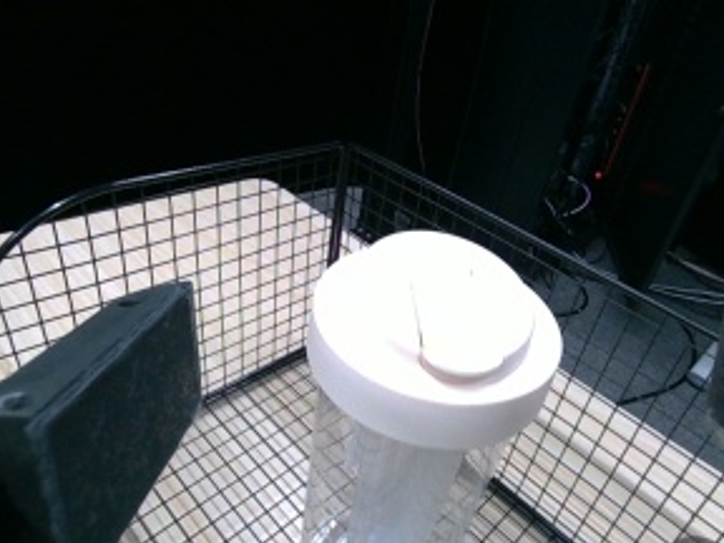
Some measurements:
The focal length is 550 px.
Give me the depth of the bottle seen at x=428, y=375. -> The distance from the camera to the bottle seen at x=428, y=375 is 0.5 feet.
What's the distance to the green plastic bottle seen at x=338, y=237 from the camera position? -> I don't see the green plastic bottle anywhere in the frame.
